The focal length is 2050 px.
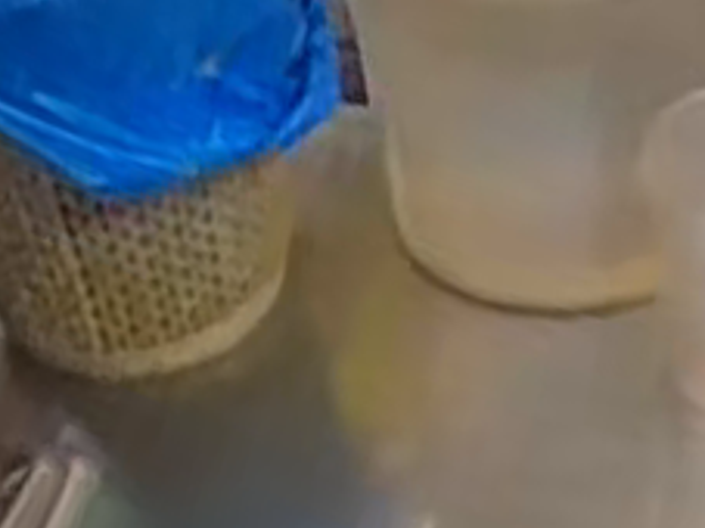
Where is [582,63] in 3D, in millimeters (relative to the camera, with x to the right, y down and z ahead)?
(79, -69, 703)

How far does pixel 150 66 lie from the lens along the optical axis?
66.6 cm

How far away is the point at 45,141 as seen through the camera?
2.168 ft

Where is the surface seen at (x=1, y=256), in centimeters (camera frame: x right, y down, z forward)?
(-11.7, -0.3, 70.8)

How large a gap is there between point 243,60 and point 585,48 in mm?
116

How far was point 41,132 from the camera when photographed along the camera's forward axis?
658 mm

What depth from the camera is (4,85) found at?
65.2 cm

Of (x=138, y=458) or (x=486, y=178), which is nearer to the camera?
(x=486, y=178)

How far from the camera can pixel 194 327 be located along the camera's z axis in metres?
0.741

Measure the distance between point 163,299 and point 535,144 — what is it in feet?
0.464

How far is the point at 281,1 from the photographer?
0.687 metres

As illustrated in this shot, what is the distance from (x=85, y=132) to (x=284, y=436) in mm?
199

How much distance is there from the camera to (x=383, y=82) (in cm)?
71.5

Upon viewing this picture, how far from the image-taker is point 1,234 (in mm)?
699

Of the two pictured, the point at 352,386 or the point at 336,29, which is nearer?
the point at 336,29

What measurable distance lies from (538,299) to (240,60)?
157 mm

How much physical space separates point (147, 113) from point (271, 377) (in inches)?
6.58

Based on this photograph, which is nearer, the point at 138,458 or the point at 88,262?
the point at 88,262

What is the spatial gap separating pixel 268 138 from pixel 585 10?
116 mm

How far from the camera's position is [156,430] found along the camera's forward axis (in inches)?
32.24

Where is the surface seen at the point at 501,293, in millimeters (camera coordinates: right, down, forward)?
(56, 11, 767)
